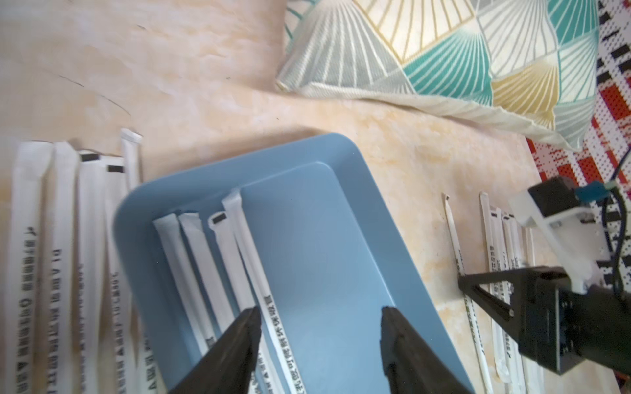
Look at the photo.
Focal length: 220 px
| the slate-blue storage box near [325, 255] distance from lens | 20 cm |
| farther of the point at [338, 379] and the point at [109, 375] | the point at [338, 379] |
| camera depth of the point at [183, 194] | 16 cm |
